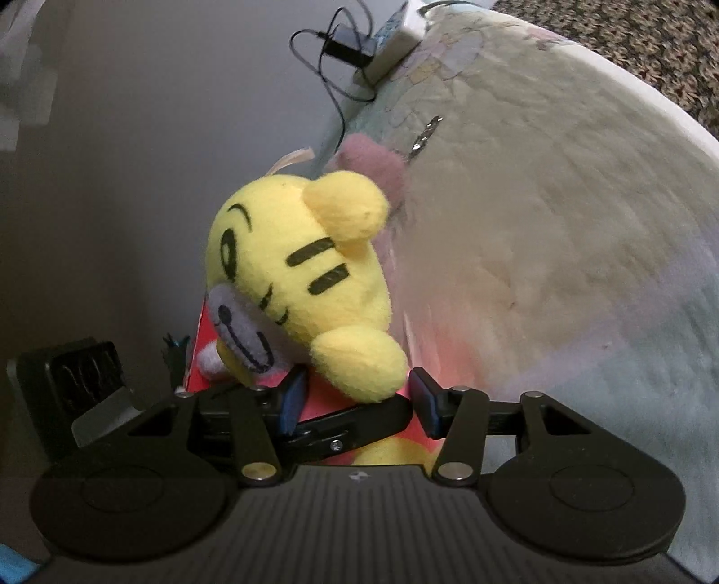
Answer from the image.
The 3D distance between the spot at pixel (304,334) and the spot at pixel (634,162) comes to 16 centimeters.
Along the camera's viewing axis, the spot at pixel (304,334) is 12 centimeters out.
The direct distance between the spot at pixel (164,196) and the spot at pixel (316,143) works out to 39 centimeters.
The depth of the spot at pixel (164,196) is 68 centimeters.
Looking at the spot at pixel (574,446) and the spot at pixel (421,294), what sits nearer the lens is the spot at pixel (574,446).
The camera is separated from the spot at pixel (541,216) by 15 centimeters.
Looking at the spot at pixel (316,143) and the spot at pixel (634,162), the camera sits closer to the spot at pixel (634,162).
